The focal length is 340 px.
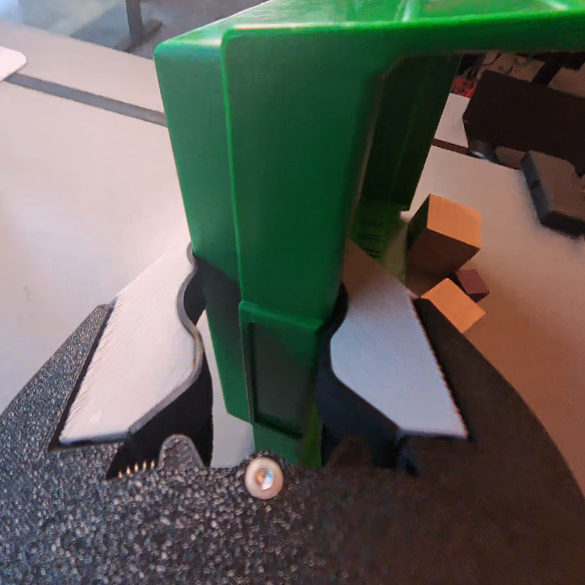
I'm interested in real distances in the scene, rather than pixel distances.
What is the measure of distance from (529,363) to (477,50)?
338 mm

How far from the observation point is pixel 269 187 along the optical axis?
7.3cm

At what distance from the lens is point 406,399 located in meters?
0.07

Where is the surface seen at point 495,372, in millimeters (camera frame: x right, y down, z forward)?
(44, 17, 79)

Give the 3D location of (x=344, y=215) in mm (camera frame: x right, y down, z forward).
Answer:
(11, -17, 73)

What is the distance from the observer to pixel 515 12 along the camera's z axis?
0.144ft

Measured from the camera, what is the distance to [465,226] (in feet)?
1.02

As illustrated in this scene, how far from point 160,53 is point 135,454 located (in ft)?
0.27

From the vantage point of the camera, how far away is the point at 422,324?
9.0 cm

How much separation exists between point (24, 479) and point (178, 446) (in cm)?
2.5

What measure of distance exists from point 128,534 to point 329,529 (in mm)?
27

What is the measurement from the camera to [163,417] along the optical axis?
2.59 inches

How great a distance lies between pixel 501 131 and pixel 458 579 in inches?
24.80

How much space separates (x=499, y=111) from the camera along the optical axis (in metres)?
0.52

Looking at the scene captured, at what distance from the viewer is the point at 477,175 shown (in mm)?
453

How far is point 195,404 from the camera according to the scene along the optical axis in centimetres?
7.2

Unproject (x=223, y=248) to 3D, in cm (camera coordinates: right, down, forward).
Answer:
(-2.1, -1.4, 10.0)
